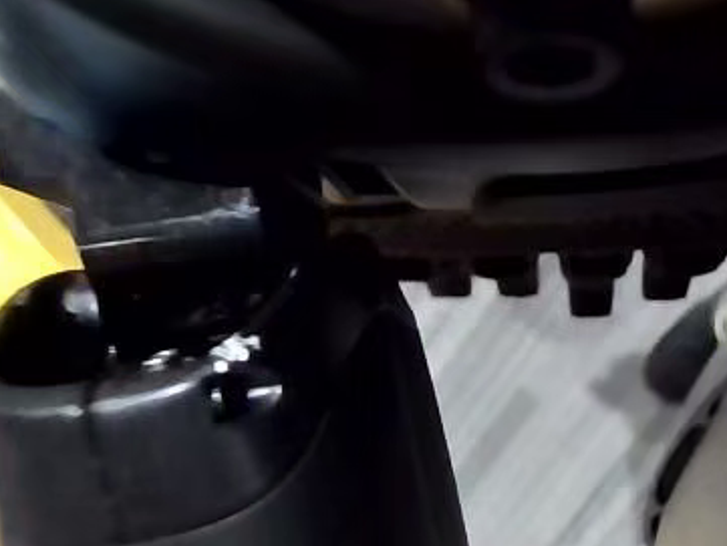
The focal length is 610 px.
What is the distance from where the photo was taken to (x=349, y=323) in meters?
0.064

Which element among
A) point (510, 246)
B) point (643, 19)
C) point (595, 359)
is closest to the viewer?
point (643, 19)

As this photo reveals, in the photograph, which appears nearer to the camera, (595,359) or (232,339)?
(232,339)

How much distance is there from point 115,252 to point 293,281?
0.016 meters

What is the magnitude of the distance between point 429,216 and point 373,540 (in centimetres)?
3.7

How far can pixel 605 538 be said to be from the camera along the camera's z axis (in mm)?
598

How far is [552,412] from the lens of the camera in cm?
62.6

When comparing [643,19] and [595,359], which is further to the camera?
[595,359]

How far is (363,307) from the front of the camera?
67mm

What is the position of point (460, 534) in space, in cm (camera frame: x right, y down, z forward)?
(1.3, 3.7, 8.3)

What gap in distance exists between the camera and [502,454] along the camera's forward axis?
0.656 m

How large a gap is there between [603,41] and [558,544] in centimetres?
68.3

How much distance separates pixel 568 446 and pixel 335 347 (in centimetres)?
62.5

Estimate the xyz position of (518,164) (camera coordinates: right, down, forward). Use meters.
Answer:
(0.016, -0.011, 0.062)

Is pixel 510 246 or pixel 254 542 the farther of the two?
pixel 510 246

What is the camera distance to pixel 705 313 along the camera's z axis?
1.776 feet

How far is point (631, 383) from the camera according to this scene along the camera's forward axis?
582mm

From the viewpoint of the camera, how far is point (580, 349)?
0.609 metres

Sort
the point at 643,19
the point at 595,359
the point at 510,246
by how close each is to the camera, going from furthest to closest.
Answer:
1. the point at 595,359
2. the point at 510,246
3. the point at 643,19

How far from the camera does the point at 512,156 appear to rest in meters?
0.061

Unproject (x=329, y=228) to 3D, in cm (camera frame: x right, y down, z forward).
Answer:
(-0.4, -0.5, 7.3)

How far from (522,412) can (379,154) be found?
2.057 feet
